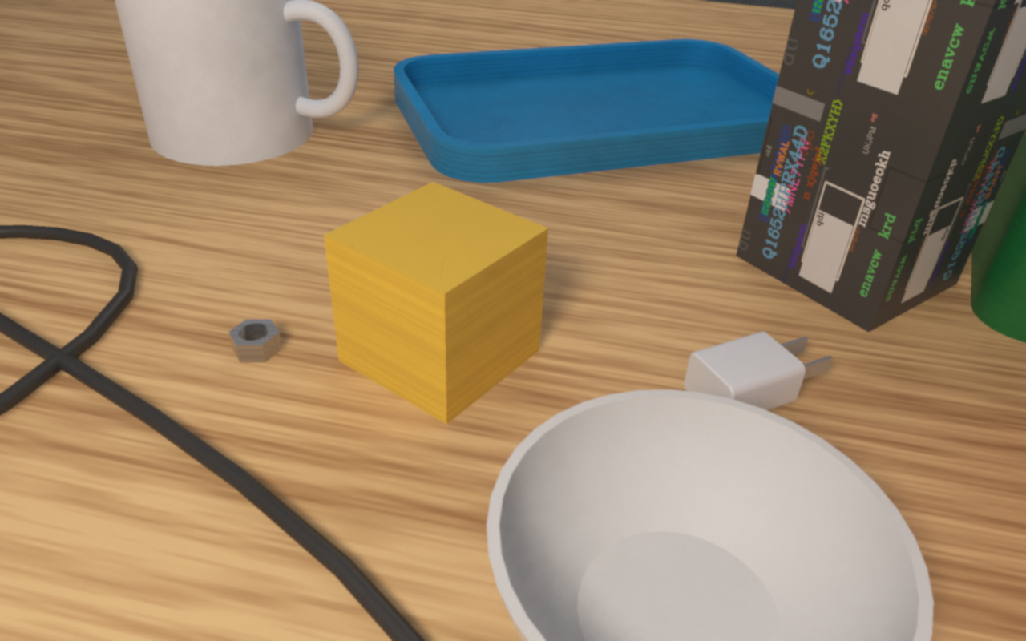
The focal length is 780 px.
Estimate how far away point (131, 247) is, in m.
0.353
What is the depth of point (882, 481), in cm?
25.4
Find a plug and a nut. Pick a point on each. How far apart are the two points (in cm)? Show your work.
Plug: at (753, 370), depth ≈ 26.9 cm
Nut: at (255, 340), depth ≈ 28.7 cm
Gap in the image plane ≈ 17.7 cm
Depth gap = 28.7 - 26.9 = 1.8 cm
Straight-line distance = √(gap in the image plane² + depth gap²) = √(17.7² + 1.8²) = 17.8 cm
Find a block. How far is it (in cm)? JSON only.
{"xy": [437, 296], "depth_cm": 23.9}
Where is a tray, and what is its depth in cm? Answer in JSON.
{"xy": [583, 106], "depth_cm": 50.9}
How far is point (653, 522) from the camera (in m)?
0.229
